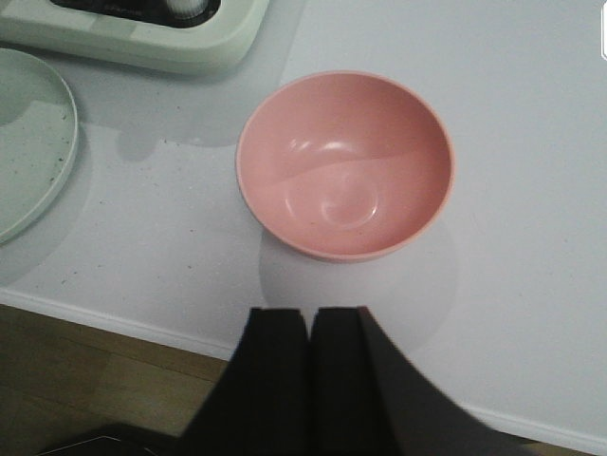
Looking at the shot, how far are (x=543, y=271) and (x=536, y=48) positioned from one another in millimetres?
198

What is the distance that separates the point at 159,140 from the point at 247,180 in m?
0.12

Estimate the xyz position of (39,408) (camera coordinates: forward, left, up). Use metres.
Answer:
(1.021, 0.566, -0.415)

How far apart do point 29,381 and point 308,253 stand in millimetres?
1044

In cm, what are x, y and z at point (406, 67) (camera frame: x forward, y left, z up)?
(39.1, -8.8, 12.4)

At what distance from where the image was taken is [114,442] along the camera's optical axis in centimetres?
92.5

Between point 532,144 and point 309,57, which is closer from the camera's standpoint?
point 532,144

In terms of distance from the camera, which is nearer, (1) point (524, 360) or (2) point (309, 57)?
(1) point (524, 360)

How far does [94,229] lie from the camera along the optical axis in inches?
13.13

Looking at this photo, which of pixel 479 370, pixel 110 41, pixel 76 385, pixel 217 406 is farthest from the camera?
pixel 76 385

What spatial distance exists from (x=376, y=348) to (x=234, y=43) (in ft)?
0.97

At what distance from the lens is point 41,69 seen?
1.223ft

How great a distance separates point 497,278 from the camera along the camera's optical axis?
314 millimetres

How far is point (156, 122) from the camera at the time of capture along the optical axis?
37.2 centimetres

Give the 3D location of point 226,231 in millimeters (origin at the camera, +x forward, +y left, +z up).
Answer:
(333, 53, -10)

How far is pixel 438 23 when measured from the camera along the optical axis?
16.18 inches

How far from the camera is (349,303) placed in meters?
0.31

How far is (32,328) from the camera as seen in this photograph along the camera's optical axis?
1.09m

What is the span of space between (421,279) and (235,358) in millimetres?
245

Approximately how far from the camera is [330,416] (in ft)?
0.25

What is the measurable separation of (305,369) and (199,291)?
0.776ft

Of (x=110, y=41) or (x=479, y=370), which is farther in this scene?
(x=110, y=41)

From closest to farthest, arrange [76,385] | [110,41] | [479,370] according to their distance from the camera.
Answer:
[479,370], [110,41], [76,385]
